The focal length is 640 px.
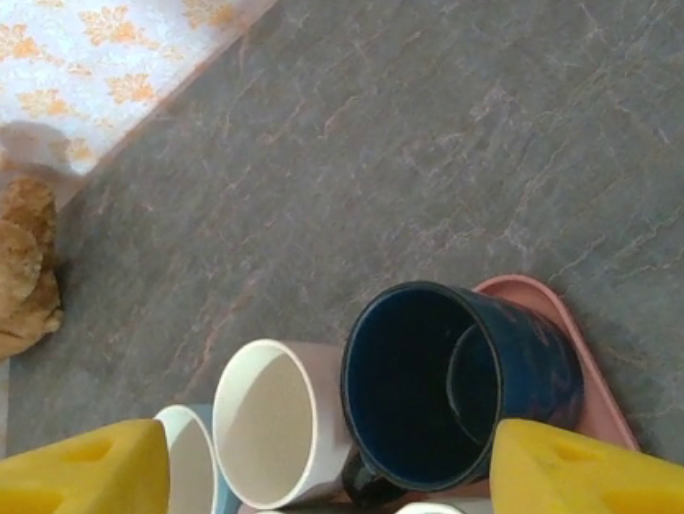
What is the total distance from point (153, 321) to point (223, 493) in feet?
1.006

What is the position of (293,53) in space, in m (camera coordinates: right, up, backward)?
(-0.041, 0.172, -0.529)

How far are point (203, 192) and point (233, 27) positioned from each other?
0.525ft

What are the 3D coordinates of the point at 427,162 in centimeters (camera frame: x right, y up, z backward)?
(5.5, 6.1, -41.2)

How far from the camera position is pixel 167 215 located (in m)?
0.631

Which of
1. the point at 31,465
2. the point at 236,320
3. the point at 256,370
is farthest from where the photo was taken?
the point at 236,320

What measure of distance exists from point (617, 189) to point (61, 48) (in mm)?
511

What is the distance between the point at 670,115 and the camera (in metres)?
0.310

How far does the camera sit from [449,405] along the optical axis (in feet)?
1.158

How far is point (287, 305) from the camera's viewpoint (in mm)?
486

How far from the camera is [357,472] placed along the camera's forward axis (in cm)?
31.2

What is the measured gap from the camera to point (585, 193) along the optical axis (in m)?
0.335

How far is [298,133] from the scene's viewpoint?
0.507 m

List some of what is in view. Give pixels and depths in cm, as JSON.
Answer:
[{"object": "dark blue mug", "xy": [454, 378], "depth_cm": 35.6}]

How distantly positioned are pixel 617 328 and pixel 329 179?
233 millimetres

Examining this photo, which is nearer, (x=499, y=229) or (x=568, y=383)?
(x=568, y=383)

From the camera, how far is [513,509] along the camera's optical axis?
88 mm

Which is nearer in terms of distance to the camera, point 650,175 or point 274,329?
point 650,175
